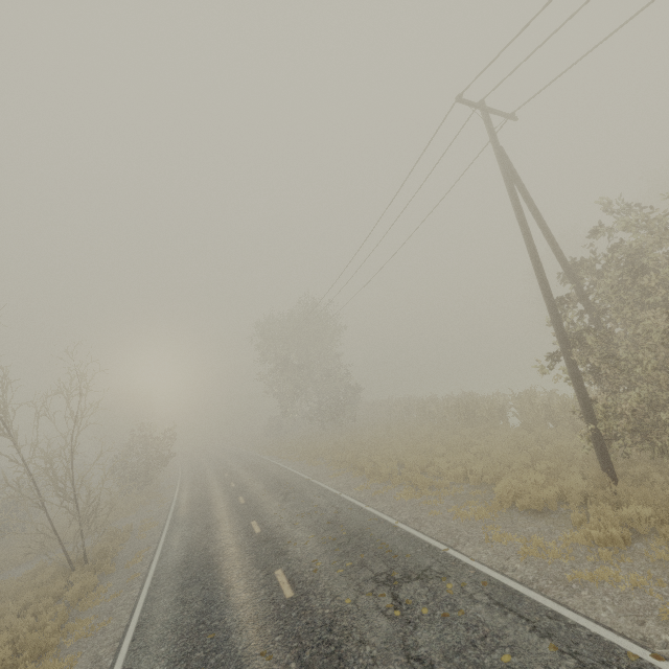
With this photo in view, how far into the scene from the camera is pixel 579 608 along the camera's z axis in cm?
549

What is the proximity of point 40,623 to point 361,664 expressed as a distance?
11.5 m

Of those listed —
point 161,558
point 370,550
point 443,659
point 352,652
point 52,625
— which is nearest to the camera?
point 443,659

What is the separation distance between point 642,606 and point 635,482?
15.2ft

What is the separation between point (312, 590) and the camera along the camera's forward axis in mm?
7660

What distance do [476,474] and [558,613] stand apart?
7846 millimetres

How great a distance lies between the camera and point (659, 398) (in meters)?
9.05

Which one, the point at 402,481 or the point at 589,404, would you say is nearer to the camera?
the point at 589,404

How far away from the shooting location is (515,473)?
1112cm

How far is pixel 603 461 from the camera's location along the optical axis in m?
8.94

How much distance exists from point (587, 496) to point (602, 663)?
5817mm

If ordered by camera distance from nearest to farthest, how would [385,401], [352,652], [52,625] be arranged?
[352,652]
[52,625]
[385,401]

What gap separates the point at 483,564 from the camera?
7113mm

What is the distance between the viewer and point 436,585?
6.73 metres

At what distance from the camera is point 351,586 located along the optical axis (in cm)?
738

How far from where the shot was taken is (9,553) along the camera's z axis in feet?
64.4

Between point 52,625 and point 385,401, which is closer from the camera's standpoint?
point 52,625

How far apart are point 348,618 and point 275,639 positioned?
4.76 feet

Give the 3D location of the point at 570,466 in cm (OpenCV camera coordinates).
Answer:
(780, 438, 1107)

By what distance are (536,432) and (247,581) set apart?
13187 mm

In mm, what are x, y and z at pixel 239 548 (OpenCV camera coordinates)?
(-3164, 7150, 11188)

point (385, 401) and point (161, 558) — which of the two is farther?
point (385, 401)

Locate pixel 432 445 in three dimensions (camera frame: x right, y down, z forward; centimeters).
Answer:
(520, 592, 1778)
